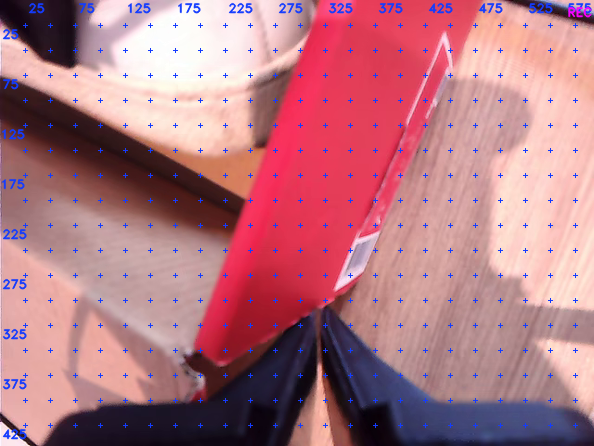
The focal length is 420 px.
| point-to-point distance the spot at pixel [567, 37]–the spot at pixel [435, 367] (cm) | 14 |
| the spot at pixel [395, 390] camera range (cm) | 8 |
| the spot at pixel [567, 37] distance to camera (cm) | 16 |
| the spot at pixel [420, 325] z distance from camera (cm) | 18 |
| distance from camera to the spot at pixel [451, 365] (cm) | 17 |
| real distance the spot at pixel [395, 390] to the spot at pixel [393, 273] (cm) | 10 |
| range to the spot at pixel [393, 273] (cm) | 18 |
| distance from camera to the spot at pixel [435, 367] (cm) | 18 |
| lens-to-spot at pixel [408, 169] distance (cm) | 18 |
